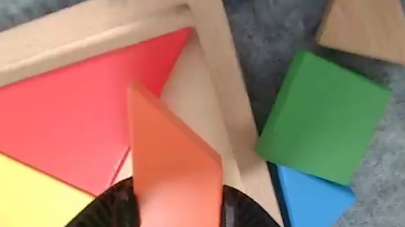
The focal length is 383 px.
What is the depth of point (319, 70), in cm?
12.1
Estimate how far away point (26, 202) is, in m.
0.153
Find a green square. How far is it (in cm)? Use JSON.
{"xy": [324, 116], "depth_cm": 12.8}
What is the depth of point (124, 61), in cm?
12.7
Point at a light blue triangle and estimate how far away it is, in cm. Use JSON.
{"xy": [312, 203], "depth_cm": 14.4}
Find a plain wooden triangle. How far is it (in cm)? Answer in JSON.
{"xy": [363, 15], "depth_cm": 11.7}
